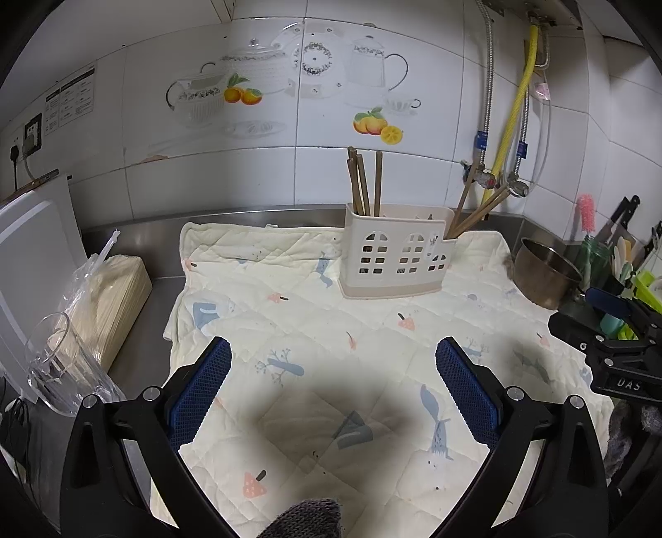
**Question:** How far does the camera sit from the spot at (532, 206) (inches)? Round it. Say it as you would aloud.
**Answer:** Twenty-two inches.

**Question:** Which is the more faraway one, the steel pot at (546, 273) or the spot at (446, 170)? If it isn't there, say 'can't see it'.
**Answer:** The spot at (446, 170).

**Question:** Locate the cream plastic utensil holder with one point. If it isn't there, say 'can't see it'.
**Answer:** (395, 260)

